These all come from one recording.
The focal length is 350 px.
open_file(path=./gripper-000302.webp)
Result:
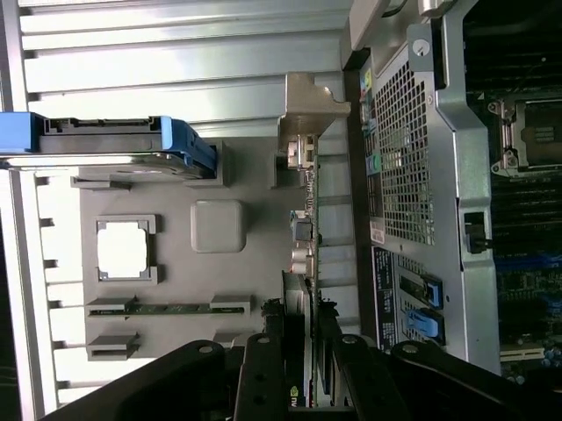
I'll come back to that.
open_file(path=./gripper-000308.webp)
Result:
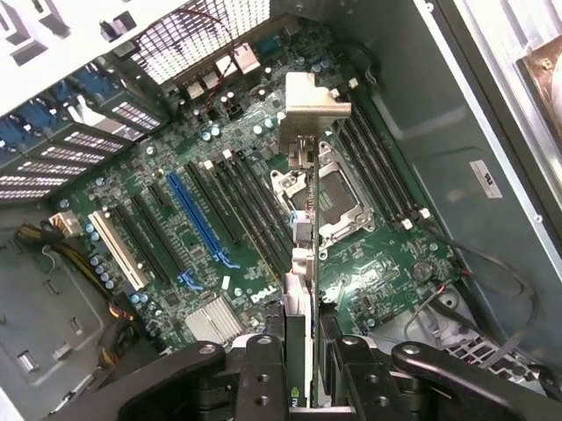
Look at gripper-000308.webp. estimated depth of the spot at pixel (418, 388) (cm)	9.6
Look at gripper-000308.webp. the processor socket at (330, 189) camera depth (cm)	34.2
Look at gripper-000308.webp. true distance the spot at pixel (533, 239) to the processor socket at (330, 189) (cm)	17.3
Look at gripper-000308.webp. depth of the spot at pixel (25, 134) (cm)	22.0
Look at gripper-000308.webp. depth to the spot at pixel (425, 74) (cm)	23.4
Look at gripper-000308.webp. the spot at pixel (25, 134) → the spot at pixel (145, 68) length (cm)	9.4
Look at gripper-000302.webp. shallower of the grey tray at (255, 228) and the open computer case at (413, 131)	open computer case
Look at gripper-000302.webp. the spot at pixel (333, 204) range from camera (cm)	33.1
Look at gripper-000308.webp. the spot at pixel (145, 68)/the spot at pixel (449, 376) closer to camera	spot at pixel (449, 376)
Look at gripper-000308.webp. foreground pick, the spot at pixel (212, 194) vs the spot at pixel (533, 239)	spot at pixel (533, 239)
